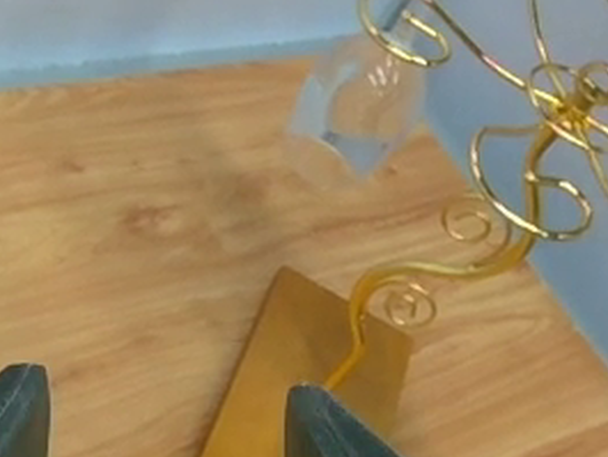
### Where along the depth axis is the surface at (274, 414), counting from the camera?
Roughly 0.69 meters.

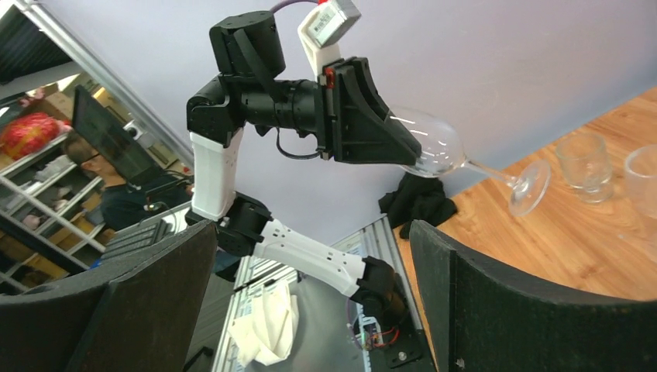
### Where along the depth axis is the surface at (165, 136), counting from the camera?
Roughly 0.77 meters.

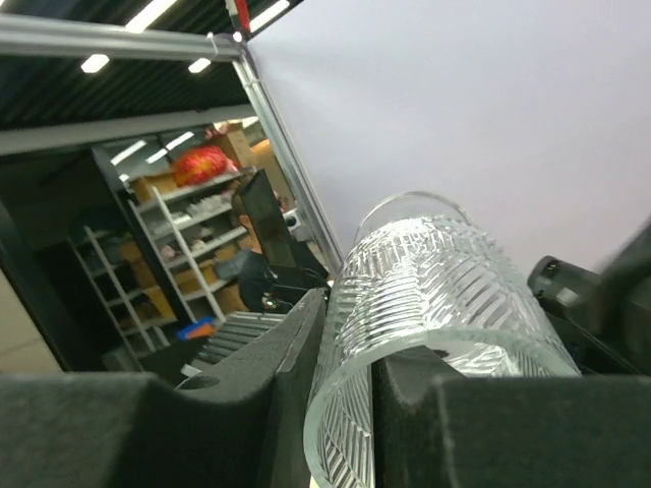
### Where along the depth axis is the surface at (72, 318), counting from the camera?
Roughly 4.21 meters.

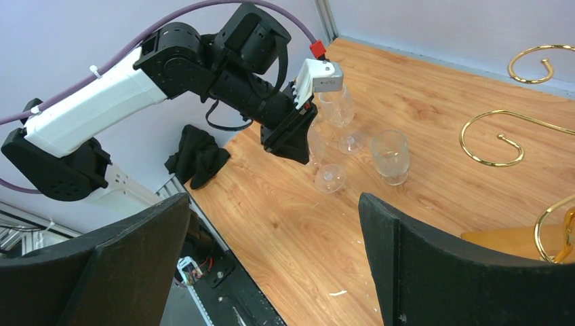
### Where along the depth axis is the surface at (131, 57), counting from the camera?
Roughly 0.35 meters.

